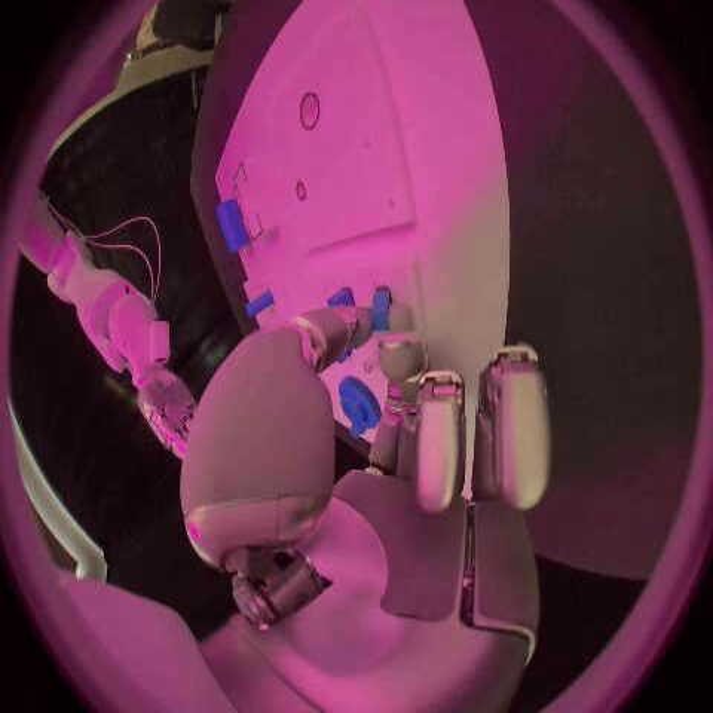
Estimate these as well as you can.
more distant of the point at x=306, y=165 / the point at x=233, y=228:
the point at x=233, y=228
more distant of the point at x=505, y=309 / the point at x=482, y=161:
the point at x=505, y=309
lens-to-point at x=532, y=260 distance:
7 cm
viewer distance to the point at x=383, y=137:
8 cm
